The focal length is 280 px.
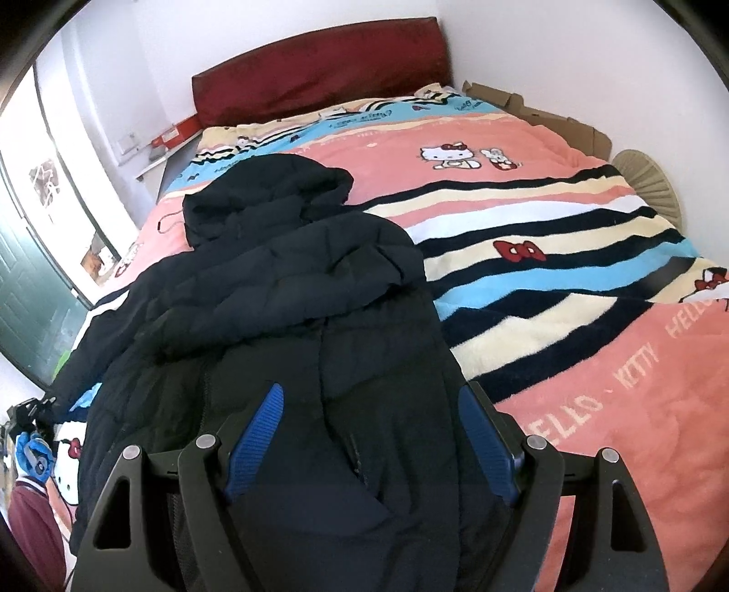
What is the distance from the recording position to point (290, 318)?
0.309 m

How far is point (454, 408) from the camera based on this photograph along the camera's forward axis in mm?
201

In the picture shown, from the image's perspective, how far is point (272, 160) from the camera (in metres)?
0.548

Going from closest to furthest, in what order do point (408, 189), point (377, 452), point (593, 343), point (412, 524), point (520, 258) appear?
point (412, 524) → point (377, 452) → point (593, 343) → point (520, 258) → point (408, 189)

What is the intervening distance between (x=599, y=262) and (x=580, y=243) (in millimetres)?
48

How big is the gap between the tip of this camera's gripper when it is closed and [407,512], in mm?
103

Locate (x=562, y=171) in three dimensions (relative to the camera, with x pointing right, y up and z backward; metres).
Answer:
(0.465, 0.338, -0.502)

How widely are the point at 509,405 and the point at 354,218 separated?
307 millimetres

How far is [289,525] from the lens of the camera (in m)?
0.148

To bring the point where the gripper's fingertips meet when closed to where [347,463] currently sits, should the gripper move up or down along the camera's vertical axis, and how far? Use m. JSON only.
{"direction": "down", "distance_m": 0.077}

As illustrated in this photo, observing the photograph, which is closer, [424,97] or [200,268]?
[200,268]

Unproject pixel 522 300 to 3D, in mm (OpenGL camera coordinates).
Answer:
(169, 11, -279)

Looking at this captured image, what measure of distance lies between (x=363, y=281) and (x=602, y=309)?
28.5 cm

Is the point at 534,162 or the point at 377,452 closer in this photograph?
the point at 377,452

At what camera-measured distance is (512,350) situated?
24.5 cm

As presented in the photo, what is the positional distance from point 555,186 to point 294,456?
2.099 feet

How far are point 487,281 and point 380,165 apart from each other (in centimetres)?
47.8

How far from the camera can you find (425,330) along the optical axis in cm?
27.7

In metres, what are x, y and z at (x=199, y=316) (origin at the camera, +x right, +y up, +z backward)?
(-0.224, -0.007, -0.318)

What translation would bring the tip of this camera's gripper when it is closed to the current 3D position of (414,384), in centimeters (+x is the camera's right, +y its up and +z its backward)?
(3.5, -2.5, -9.8)

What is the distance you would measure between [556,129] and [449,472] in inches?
38.71

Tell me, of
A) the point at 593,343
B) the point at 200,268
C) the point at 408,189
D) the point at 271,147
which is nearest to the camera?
the point at 593,343

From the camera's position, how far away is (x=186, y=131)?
43.24 inches

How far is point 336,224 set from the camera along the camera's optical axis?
377 millimetres

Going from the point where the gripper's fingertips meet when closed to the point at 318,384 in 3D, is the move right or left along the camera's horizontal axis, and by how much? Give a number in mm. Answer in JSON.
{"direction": "left", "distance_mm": 49}

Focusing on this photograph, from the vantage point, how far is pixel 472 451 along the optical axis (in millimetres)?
169

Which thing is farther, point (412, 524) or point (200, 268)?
point (200, 268)
